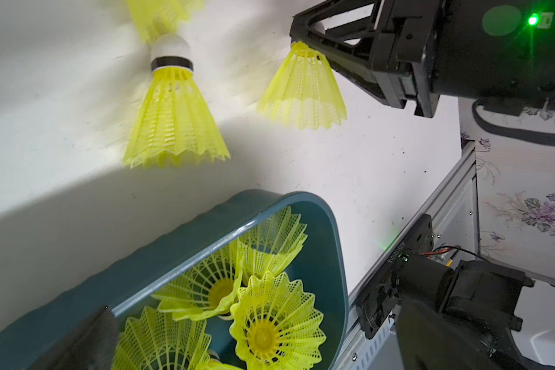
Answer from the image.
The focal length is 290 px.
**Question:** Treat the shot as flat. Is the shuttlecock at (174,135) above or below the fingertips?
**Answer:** The shuttlecock at (174,135) appears above the fingertips in the shot.

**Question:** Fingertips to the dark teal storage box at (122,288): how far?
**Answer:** My estimate: 9.0 cm.

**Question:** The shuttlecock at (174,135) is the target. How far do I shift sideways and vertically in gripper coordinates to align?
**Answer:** To line the gripper up with the shuttlecock at (174,135) in its own frame, it should move 4.8 cm left and 2.2 cm up.

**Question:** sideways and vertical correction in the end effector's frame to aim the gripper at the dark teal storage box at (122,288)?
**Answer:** Move the gripper 7.1 cm left and 3.7 cm down.

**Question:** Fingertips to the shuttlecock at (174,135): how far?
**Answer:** My estimate: 10.0 cm.

